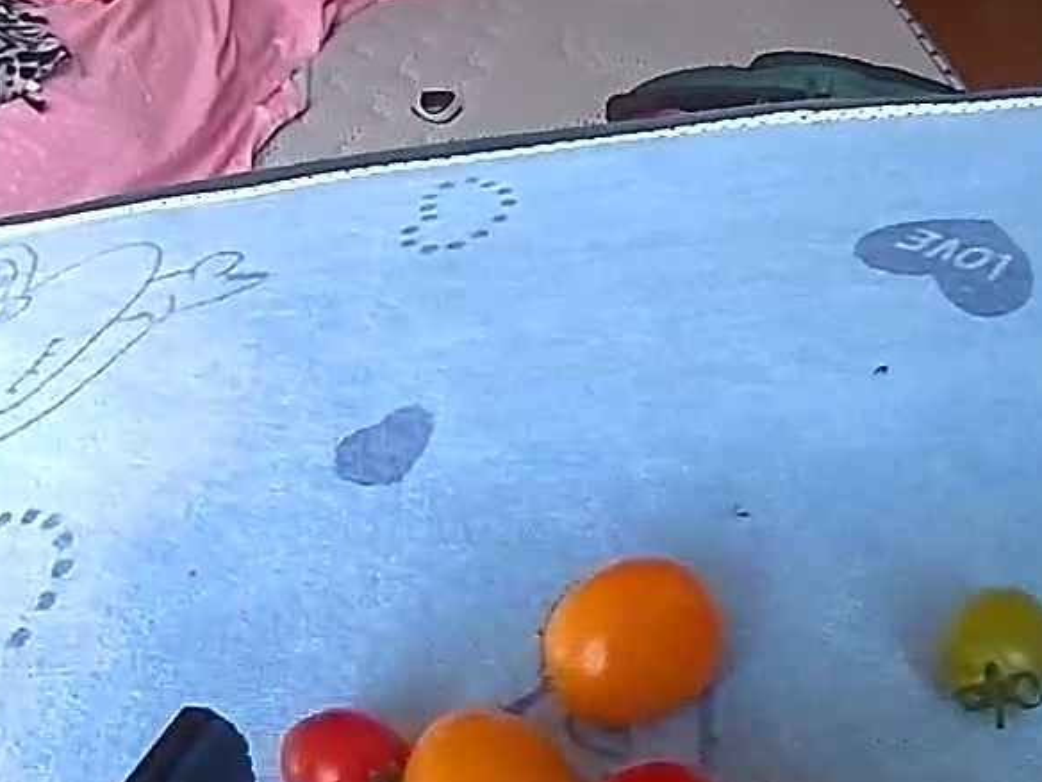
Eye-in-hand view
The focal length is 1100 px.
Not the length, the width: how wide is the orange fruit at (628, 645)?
Around 0.041 m.
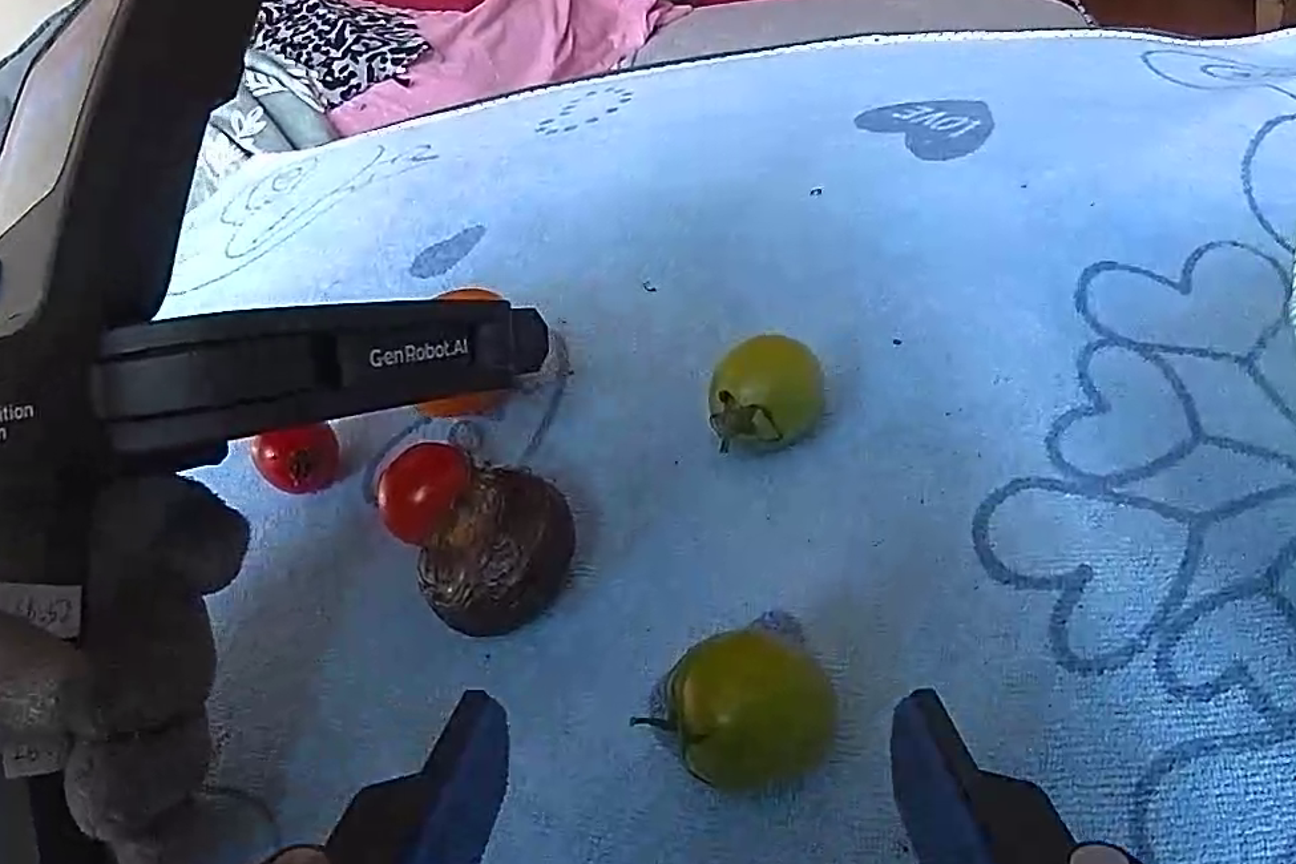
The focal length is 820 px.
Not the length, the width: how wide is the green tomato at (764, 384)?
Around 0.028 m.
